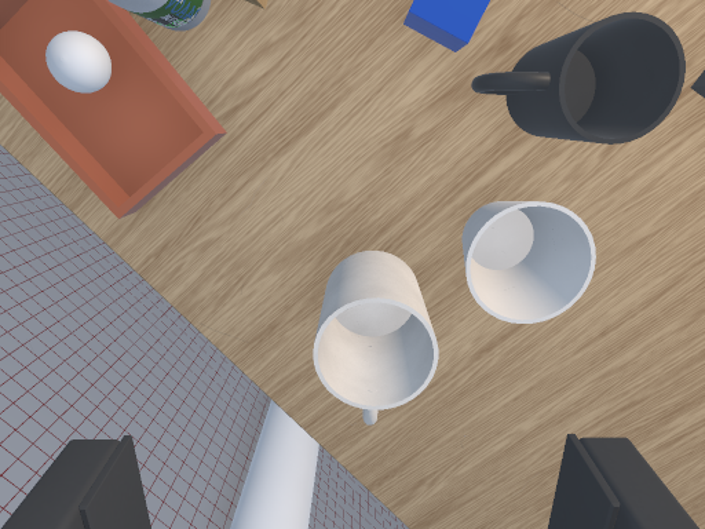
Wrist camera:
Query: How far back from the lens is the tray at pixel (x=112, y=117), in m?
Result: roughly 0.355 meters
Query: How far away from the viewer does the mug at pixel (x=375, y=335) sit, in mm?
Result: roughly 405 millimeters
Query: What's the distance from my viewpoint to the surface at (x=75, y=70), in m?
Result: roughly 0.310 meters
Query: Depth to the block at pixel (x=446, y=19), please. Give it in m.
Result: roughly 0.294 meters
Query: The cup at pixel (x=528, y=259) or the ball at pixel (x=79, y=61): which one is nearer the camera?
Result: the ball
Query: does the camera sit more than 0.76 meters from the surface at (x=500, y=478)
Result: no
